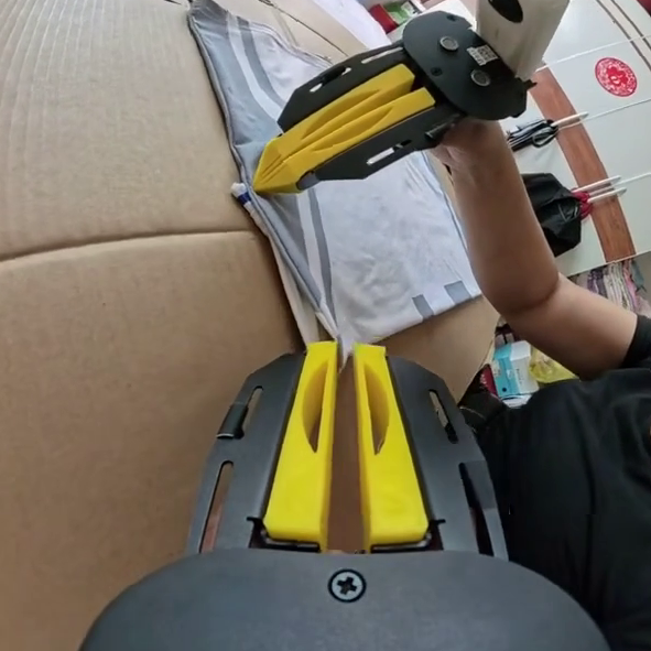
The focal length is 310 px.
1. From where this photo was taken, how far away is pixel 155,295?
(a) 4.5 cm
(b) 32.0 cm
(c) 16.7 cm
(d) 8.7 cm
c
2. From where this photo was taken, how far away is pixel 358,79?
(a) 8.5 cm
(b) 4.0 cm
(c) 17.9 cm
c
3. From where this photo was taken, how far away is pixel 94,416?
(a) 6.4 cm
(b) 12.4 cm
b
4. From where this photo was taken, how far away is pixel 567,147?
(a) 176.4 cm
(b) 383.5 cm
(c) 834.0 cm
a
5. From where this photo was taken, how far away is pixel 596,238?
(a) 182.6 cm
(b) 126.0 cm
a
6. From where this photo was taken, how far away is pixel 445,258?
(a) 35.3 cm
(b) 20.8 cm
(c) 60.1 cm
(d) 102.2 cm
c
